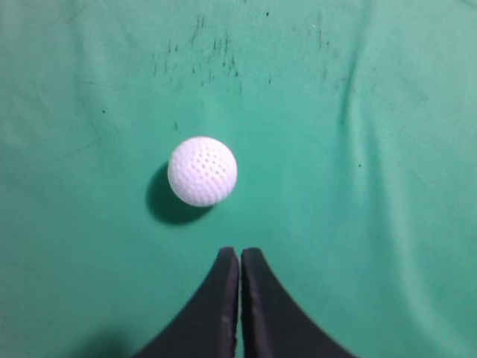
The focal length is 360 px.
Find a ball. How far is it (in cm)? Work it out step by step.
Position in the image: (203, 170)
Edges: (202, 136), (202, 206)
Span in the image = 206 - 136 = 70 px
True span ≈ 4.0 cm
Depth = focal length · true span / span in the image = 360 · 4.0 / 70 = 20.6 cm
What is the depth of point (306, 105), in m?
0.239
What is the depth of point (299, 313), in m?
0.079
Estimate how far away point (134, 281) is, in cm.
23.3
